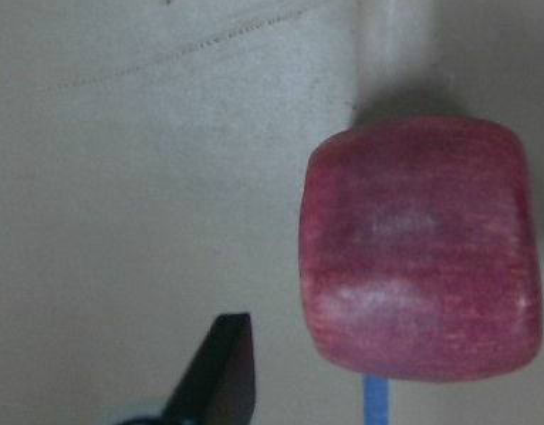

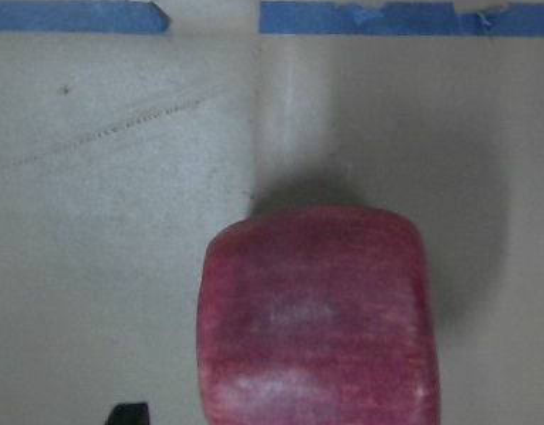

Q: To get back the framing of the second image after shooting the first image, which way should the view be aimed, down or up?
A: up
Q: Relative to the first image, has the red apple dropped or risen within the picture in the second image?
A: dropped
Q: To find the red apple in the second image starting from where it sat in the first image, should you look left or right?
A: left
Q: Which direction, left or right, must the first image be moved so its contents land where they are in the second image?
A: left
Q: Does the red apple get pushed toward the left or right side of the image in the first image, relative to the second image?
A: right
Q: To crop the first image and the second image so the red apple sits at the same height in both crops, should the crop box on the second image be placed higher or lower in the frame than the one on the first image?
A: lower
